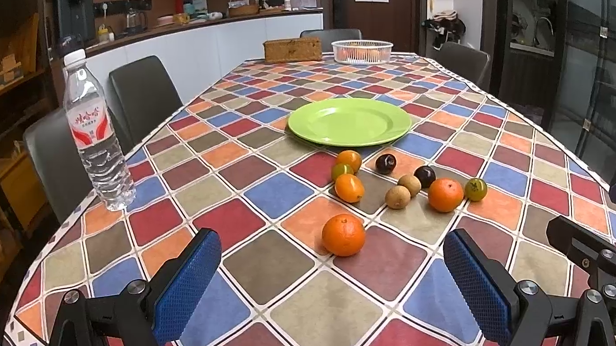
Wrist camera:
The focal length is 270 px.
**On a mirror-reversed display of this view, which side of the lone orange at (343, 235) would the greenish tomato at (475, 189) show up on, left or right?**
Left

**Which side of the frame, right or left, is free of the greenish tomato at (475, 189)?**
Left

